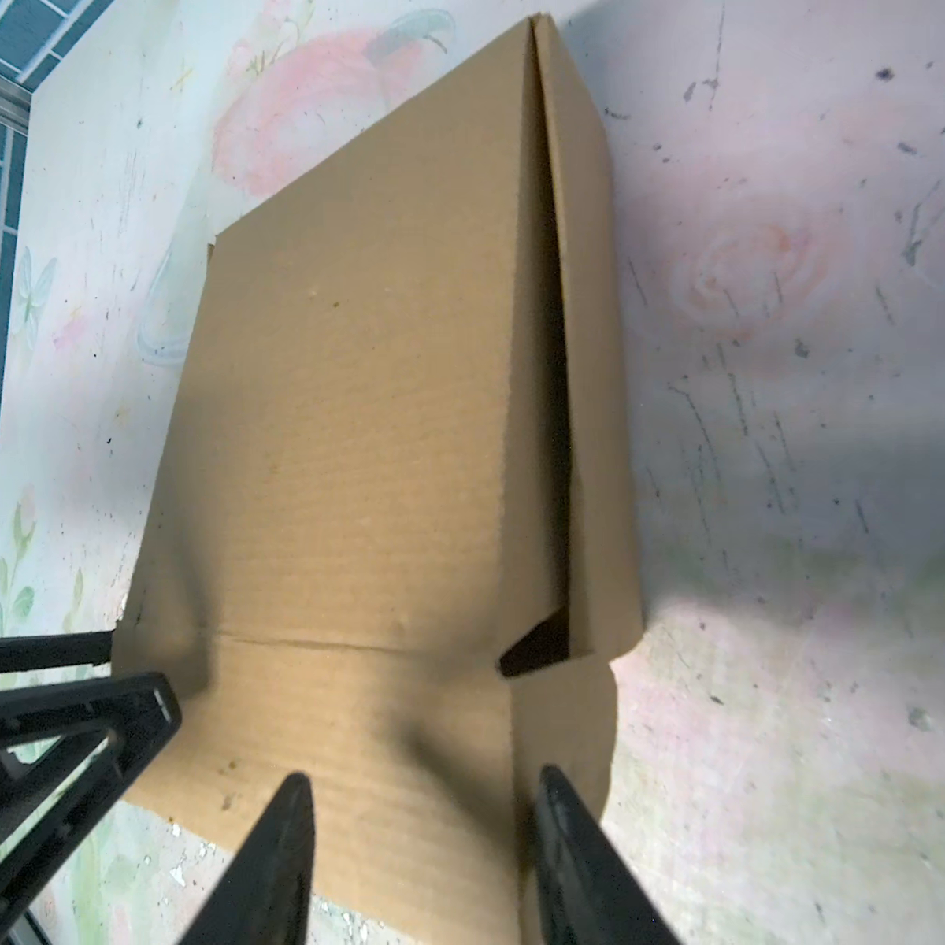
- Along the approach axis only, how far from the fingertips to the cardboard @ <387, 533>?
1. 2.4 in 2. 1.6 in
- 2.
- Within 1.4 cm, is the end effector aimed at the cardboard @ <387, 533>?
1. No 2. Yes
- 1.
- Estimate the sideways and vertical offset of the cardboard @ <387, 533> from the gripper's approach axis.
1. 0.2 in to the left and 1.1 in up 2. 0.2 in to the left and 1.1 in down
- 1.
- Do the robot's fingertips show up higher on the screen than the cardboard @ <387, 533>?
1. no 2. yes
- 1.
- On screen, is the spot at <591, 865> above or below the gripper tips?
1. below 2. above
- 1.
